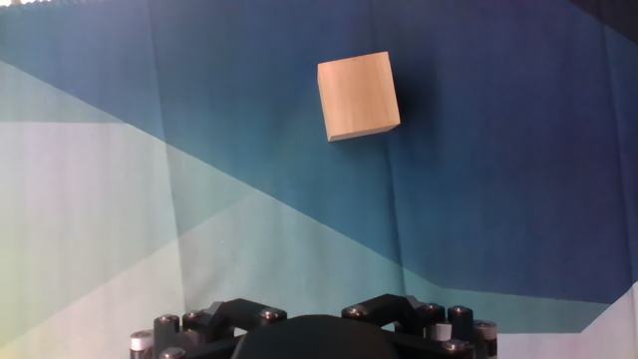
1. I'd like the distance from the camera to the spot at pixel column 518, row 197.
0.433 metres.
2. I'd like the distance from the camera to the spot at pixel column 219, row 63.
0.430 metres.
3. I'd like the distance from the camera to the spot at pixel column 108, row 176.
0.427 metres.
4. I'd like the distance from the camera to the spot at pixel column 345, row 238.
0.430 metres.
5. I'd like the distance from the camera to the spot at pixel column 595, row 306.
0.433 metres.
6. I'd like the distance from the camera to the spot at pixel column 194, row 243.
0.428 metres.
